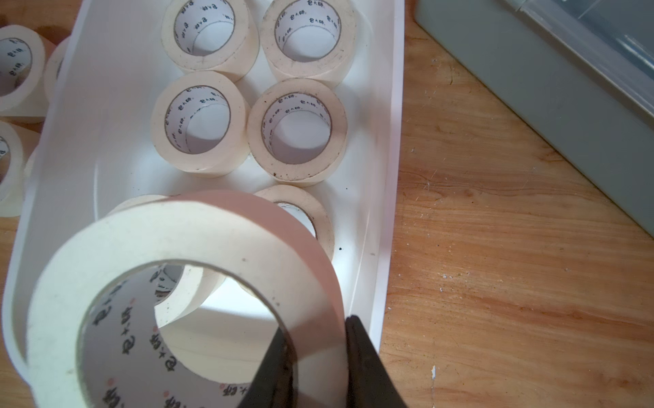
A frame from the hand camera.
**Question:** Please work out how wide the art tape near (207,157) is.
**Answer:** 11.8 cm.

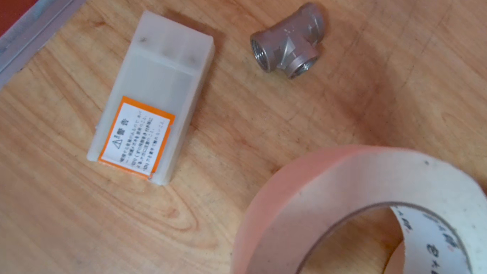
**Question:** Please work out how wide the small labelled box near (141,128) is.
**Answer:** 5.0 cm.

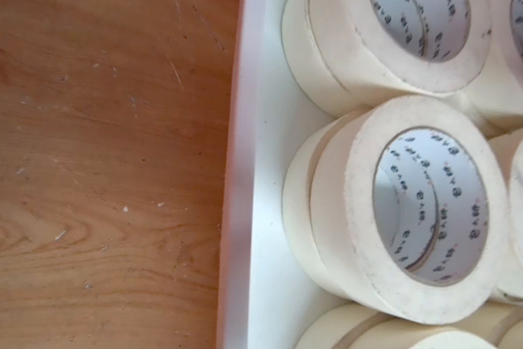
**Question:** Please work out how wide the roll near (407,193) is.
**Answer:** 11.4 cm.

